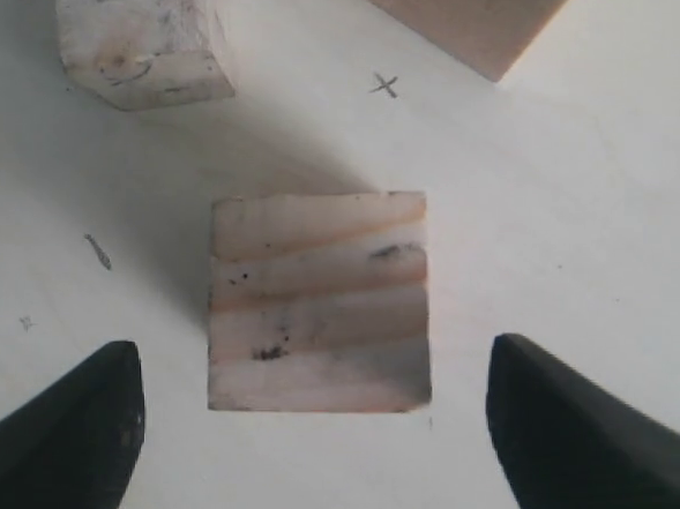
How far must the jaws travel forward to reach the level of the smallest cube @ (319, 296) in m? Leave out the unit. 0.014
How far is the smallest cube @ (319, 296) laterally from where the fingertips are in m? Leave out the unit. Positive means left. -0.001
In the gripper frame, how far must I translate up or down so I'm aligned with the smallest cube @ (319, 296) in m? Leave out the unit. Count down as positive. -0.013
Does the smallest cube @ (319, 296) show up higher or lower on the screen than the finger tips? higher
